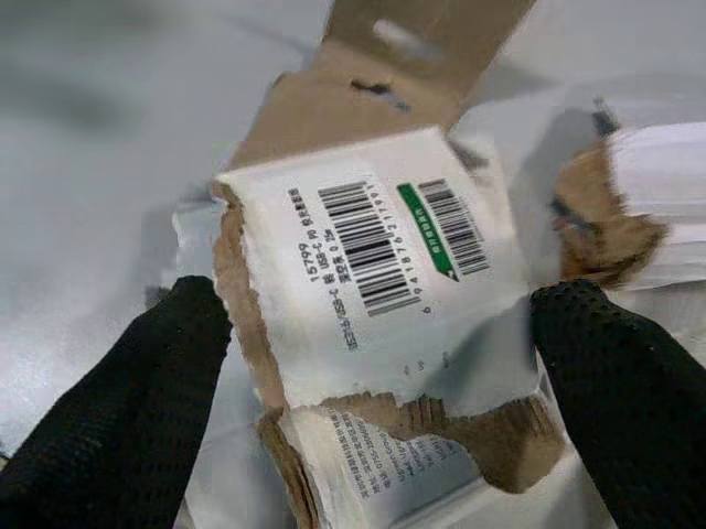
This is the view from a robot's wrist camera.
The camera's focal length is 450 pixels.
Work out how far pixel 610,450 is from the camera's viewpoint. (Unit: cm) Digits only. 7.1
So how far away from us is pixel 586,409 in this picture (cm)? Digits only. 7.7
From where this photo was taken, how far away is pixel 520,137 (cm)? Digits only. 15.8
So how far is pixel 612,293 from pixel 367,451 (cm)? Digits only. 9.7
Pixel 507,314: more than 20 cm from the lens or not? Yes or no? no
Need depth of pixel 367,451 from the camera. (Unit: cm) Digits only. 8.7
